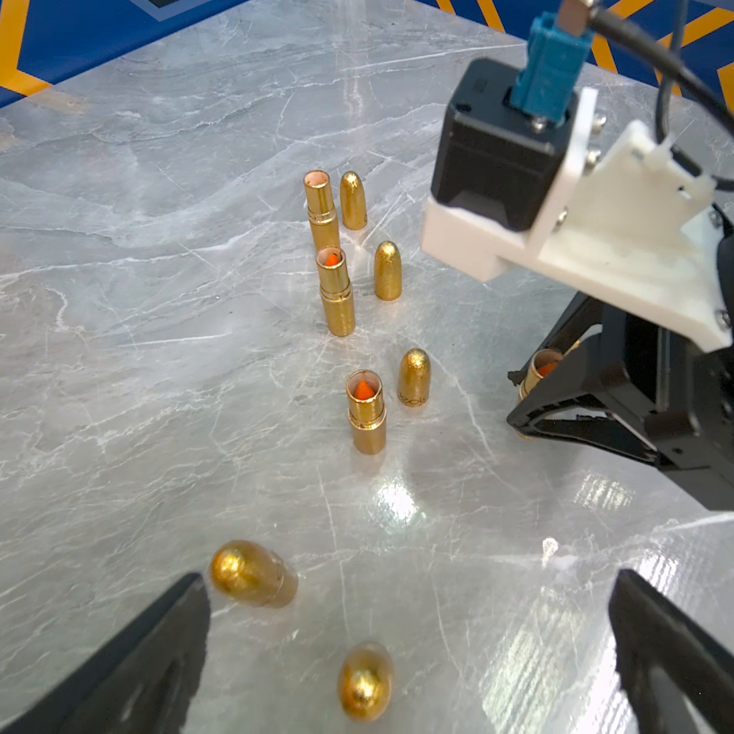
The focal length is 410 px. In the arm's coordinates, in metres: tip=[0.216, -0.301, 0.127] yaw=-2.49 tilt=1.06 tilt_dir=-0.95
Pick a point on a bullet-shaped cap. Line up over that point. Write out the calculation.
Bullet-shaped cap: at (415, 365)
Where the gripper would land: (401, 623)
Offset right in the image ≈ 0.006 m
Offset up in the image ≈ 0.109 m
Image right, in the arm's axes = (cos(yaw), sin(yaw)) = (cos(-2.49), sin(-2.49)) = (-0.795, -0.606)
Image up, in the arm's axes = (-sin(yaw), cos(yaw)) = (0.606, -0.795)
Move = offset right · image right + offset up · image up = 0.006 · (-0.795, -0.606) + 0.109 · (0.606, -0.795) = (0.061, -0.090) m
Target = tip + move = (0.216, -0.301) + (0.061, -0.090) = (0.277, -0.391) m
Length of the move = √(0.061² + (-0.090)²) = 0.109 m
Lined up before the move (within 0.02 m)? 0.109 ≥ 0.02, so no
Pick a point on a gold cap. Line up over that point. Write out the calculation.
Gold cap: at (353, 205)
Where the gripper would land: (401, 623)
Offset right in the image ≈ -0.038 m
Offset up in the image ≈ 0.248 m
Image right, in the arm's axes = (cos(yaw), sin(yaw)) = (cos(-2.49), sin(-2.49)) = (-0.795, -0.606)
Image up, in the arm's axes = (-sin(yaw), cos(yaw)) = (0.606, -0.795)
Move = offset right · image right + offset up · image up = -0.038 · (-0.795, -0.606) + 0.248 · (0.606, -0.795) = (0.180, -0.174) m
Target = tip + move = (0.216, -0.301) + (0.180, -0.174) = (0.396, -0.475) m
Length of the move = √(0.180² + (-0.174)²) = 0.250 m
Lined up before the move (within 0.02 m)? 0.250 ≥ 0.02, so no
